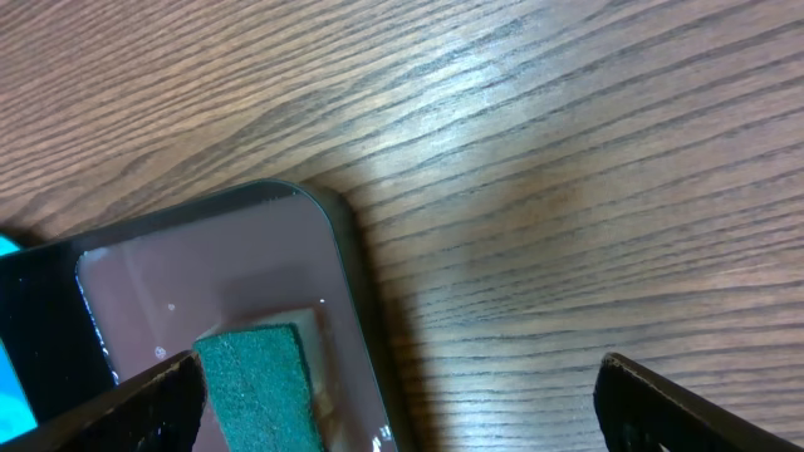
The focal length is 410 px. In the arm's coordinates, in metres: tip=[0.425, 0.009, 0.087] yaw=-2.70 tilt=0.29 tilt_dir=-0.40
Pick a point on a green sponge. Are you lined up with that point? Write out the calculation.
Green sponge: at (253, 359)
Going straight down, the gripper lands at: (440, 259)
Offset right in the picture ≈ -0.079 m
Offset up in the picture ≈ -0.042 m
Picture right, in the arm's axes = (cos(yaw), sin(yaw)) = (cos(-2.70), sin(-2.70)) = (-0.904, -0.427)
Picture up, in the arm's axes = (-sin(yaw), cos(yaw)) = (0.427, -0.904)
Move = offset right × picture right + offset up × picture up = -0.079 × (-0.904, -0.427) + (-0.042) × (0.427, -0.904) = (0.053, 0.072) m
New position = tip + move = (0.425, 0.009) + (0.053, 0.072) = (0.478, 0.081) m
Distance to move = √(0.053² + 0.072²) = 0.089 m
Lined up (within 0.02 m)? 0.089 ≥ 0.02, so no
